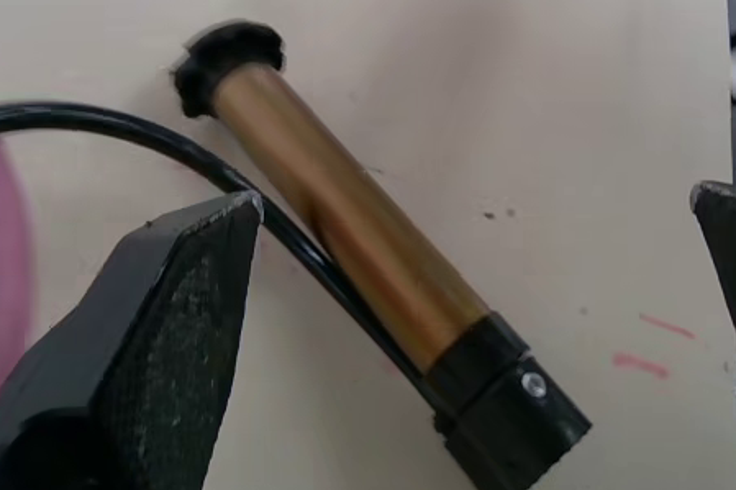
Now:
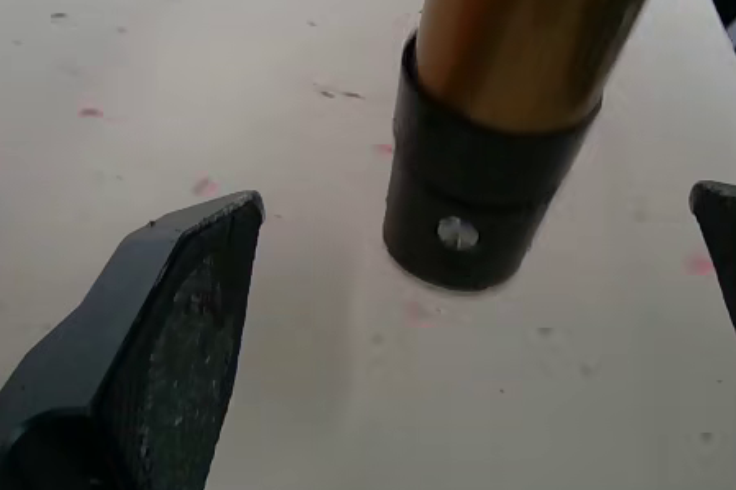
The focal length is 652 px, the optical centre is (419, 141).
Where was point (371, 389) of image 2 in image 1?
[330, 419]
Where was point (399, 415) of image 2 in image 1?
[344, 441]
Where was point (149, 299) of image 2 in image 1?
on the gripper
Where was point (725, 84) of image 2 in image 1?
hidden
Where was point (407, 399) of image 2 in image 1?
[353, 430]
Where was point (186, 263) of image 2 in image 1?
on the gripper
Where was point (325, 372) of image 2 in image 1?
[302, 402]
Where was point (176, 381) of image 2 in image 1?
on the gripper
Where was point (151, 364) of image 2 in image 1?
on the gripper
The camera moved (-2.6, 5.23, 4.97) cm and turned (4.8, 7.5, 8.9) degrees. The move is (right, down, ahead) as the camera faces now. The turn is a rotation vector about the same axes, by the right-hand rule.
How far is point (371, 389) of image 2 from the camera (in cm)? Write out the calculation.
Same point in image 1: (330, 419)
Lens distortion: small
Corrected for the turn = (330, 419) rotated by (-4.8, -7.5, -8.9) degrees = (288, 512)
Disparity in y = 512 − 389 = 123 px
Pixels from centre = 512 − 141 = 371 px
Depth = (focal length × move down − pixels from centre × move ahead) ÷ disparity = (652 × 5.23 − 371 × 4.97) ÷ 123 = (3409.96 − 1843.87) ÷ 123 = 1566.09 ÷ 123 = 12.7 cm
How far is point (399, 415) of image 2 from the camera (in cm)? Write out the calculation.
Same point in image 1: (344, 441)
Lens distortion: small
Corrected for the turn = (344, 441) rotated by (-4.8, -7.5, -8.9) degrees = (306, 532)
Disparity in y = 532 − 415 = 117 px
Pixels from centre = 532 − 141 = 391 px
Depth = (focal length × move down − pixels from centre × move ahead) ÷ disparity = (652 × 5.23 − 391 × 4.97) ÷ 117 = (3409.96 − 1943.27) ÷ 117 = 1466.69 ÷ 117 = 12.5 cm
